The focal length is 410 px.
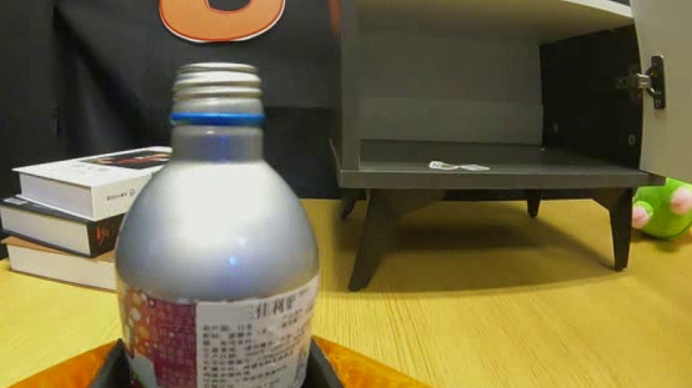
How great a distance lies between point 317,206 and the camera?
70.7cm

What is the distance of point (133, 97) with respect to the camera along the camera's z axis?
69.9 centimetres

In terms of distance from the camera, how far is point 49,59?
61.4 cm

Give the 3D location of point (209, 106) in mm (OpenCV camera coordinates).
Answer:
(-35, -26, 98)

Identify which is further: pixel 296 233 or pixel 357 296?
pixel 357 296

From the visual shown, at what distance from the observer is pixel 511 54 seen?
556mm

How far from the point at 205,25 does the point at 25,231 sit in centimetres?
55.9

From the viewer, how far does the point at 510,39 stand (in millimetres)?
543

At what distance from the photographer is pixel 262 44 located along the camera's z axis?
696mm

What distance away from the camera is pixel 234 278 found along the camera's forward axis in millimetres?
92

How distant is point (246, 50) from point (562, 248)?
0.663 m

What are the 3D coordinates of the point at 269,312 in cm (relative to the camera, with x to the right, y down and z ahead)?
(-1.8, 3.5, 9.8)

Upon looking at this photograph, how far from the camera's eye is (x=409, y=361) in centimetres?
28.8

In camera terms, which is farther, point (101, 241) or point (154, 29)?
point (154, 29)

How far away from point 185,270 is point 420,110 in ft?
1.752

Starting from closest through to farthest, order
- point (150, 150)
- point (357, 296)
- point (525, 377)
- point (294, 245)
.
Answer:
1. point (294, 245)
2. point (525, 377)
3. point (357, 296)
4. point (150, 150)

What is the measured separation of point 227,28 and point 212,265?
0.729 metres

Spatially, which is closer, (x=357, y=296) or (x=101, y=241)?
(x=101, y=241)

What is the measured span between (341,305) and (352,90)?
0.227 meters

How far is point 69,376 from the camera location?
9.3cm

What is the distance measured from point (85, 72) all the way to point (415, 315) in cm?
80.0

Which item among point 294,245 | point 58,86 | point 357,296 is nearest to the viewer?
point 294,245

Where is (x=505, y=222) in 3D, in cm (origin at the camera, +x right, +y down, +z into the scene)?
(26.8, 5.5, 62.9)
